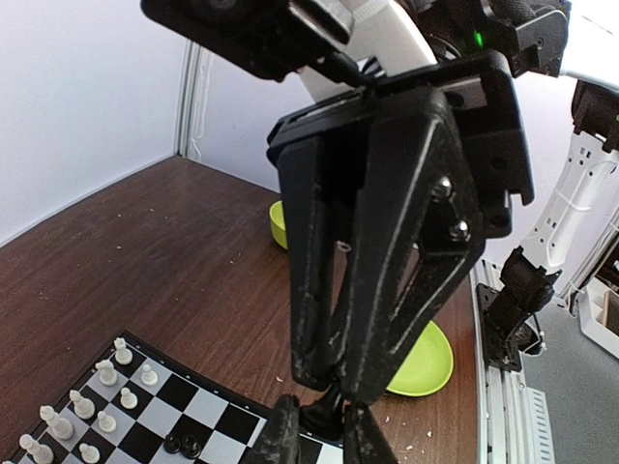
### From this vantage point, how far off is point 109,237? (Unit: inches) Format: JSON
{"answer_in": 16.9}

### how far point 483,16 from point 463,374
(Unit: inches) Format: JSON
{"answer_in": 16.2}

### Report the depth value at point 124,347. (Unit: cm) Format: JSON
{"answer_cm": 25.9}

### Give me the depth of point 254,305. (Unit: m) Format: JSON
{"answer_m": 0.407}

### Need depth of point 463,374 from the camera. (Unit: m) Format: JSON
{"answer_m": 0.389}

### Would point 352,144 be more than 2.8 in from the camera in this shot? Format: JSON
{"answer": true}

